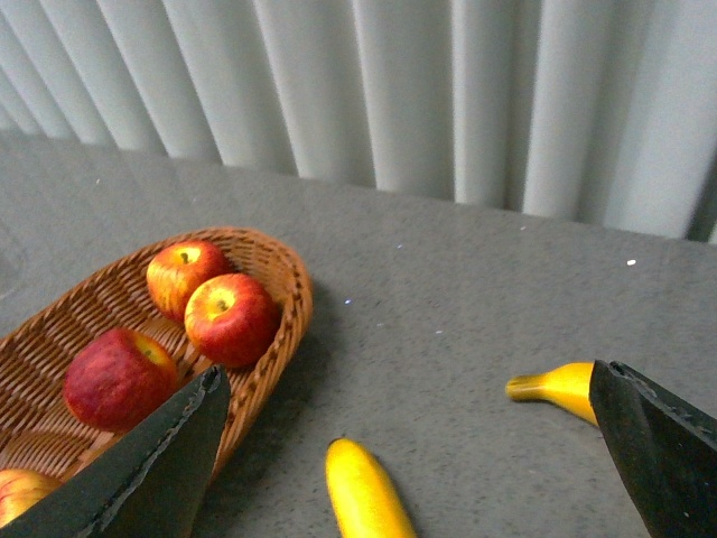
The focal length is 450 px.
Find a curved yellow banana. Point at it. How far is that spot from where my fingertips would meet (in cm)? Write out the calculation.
Where the fingertips would meet: pixel (394, 374), depth ≈ 10.0 cm
Curved yellow banana: pixel (370, 510), depth ≈ 24.4 cm
Forward = object depth - fingertip depth = 24.4 - 10.0 = 14.4 cm
Right of the fingertips ≈ -0.2 cm
Down from the fingertips ≈ 10.8 cm
Total distance = √(forward² + right² + down²) = √(14.4² + (-0.2)² + 10.8²) = 18.0 cm
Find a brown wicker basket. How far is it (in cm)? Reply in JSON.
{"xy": [43, 439], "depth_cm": 35.4}
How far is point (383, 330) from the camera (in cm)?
40.2
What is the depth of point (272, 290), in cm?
40.5
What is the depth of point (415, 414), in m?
0.329
